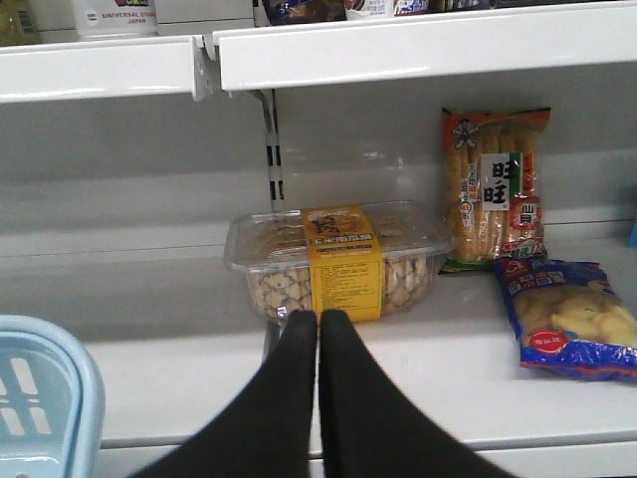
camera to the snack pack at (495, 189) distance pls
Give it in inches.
24.0 inches

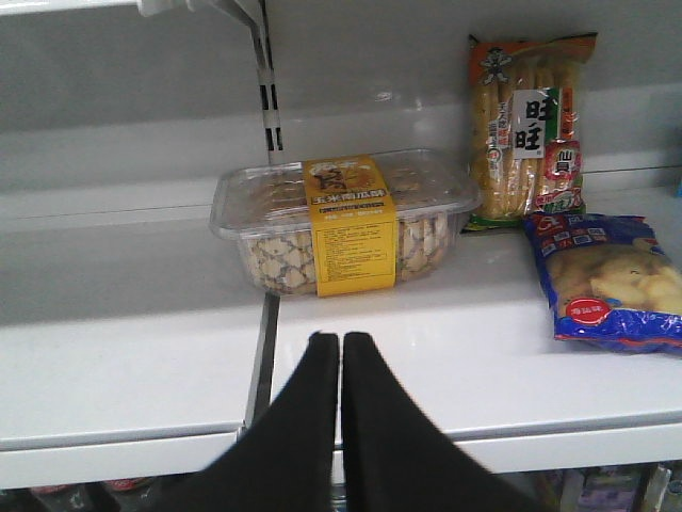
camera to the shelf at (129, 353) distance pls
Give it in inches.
17.1 inches

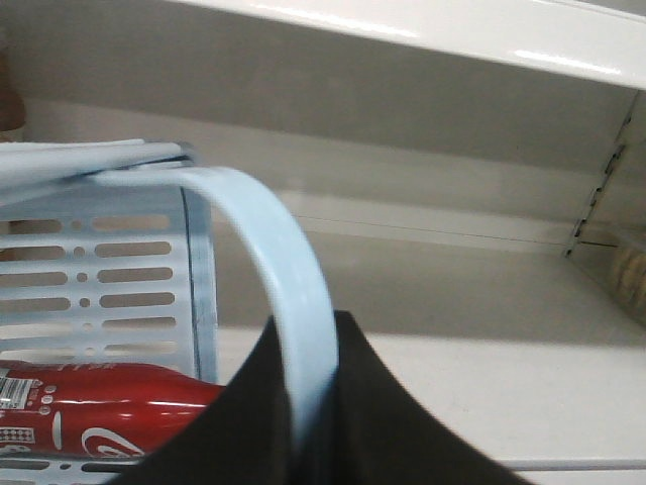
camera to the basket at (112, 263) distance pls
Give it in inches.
10.5 inches

